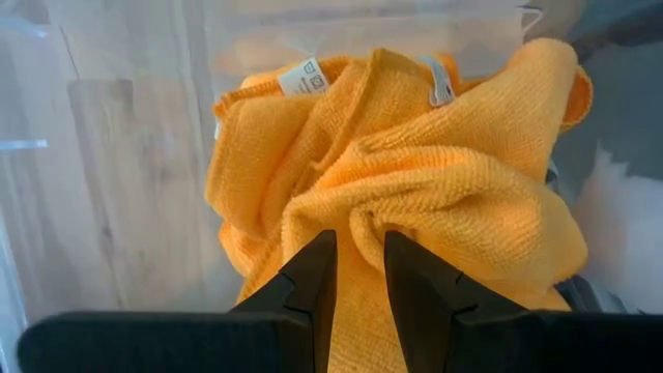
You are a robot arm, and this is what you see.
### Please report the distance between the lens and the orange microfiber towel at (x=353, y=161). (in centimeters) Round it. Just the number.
12

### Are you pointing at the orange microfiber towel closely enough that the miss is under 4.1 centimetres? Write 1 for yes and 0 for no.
1

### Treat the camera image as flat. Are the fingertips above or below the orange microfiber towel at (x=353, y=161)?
below

